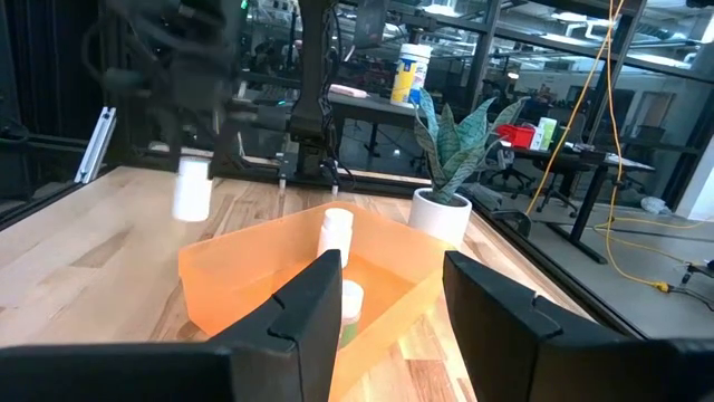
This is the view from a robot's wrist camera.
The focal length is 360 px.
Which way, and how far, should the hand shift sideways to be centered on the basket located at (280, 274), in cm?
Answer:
Left: 10.8 cm
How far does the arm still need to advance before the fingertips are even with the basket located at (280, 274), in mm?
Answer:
277 mm
